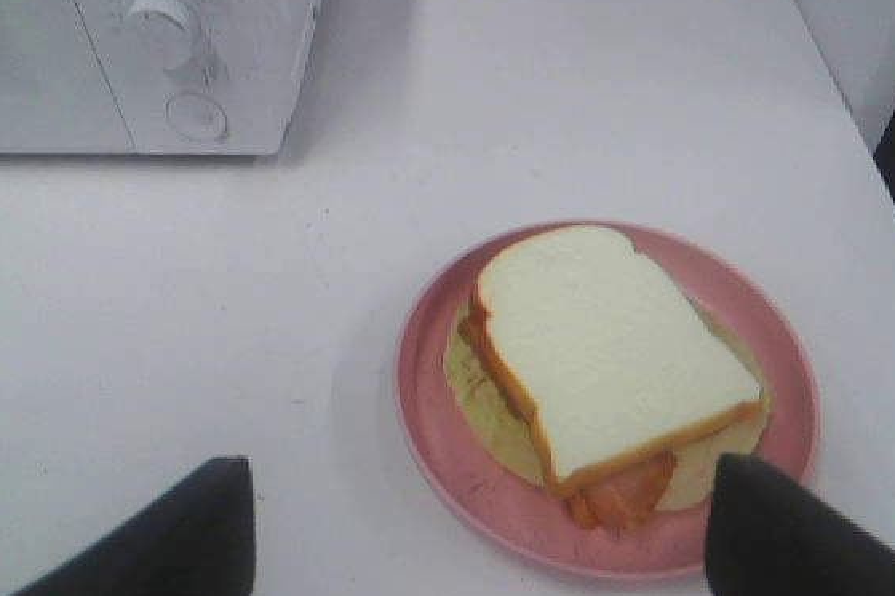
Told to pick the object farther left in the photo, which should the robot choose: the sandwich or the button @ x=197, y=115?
The button.
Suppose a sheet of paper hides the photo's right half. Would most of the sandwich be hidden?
Yes.
